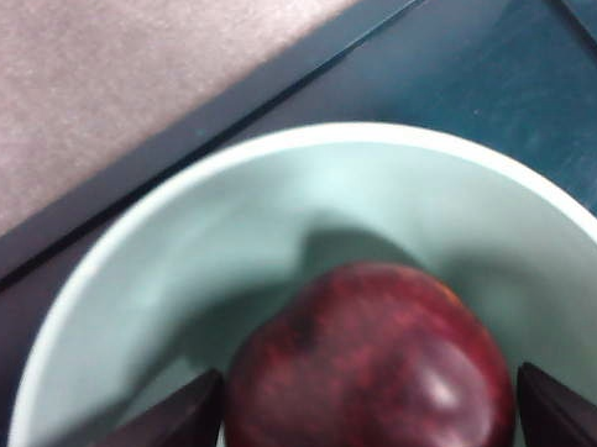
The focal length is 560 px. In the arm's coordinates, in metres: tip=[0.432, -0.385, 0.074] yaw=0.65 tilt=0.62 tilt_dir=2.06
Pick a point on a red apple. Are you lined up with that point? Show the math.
Red apple: pixel (370, 400)
Where the gripper would land if lowered straight down: (377, 382)
Gap right in the image ≈ -0.005 m
Gap up in the image ≈ -0.003 m
Image right, in the arm's axes = (cos(yaw), sin(yaw)) = (cos(0.65), sin(0.65)) = (0.796, 0.605)
Image up, in the arm's axes = (-sin(yaw), cos(yaw)) = (-0.605, 0.796)
Move = gap right × image right + gap up × image up = -0.005 × (0.796, 0.605) + (-0.003) × (-0.605, 0.796) = (-0.002, -0.005) m
New position = tip + move = (0.432, -0.385) + (-0.002, -0.005) = (0.430, -0.390) m
Distance to move = √((-0.002)² + (-0.005)²) = 0.005 m
Lined up (within 0.02 m)? 0.005 < 0.02, so yes
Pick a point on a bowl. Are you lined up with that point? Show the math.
Bowl: pixel (208, 256)
Where the gripper would land if lowered straight down: (377, 382)
Gap right in the image ≈ -0.038 m
Gap up in the image ≈ 0.028 m
Image right, in the arm's axes = (cos(yaw), sin(yaw)) = (cos(0.65), sin(0.65)) = (0.796, 0.605)
Image up, in the arm's axes = (-sin(yaw), cos(yaw)) = (-0.605, 0.796)
Move = gap right × image right + gap up × image up = -0.038 × (0.796, 0.605) + 0.028 × (-0.605, 0.796) = (-0.047, -0.001) m
New position = tip + move = (0.432, -0.385) + (-0.047, -0.001) = (0.385, -0.386) m
Distance to move = √((-0.047)² + (-0.001)²) = 0.047 m
Lined up (within 0.02 m)? 0.047 ≥ 0.02, so no
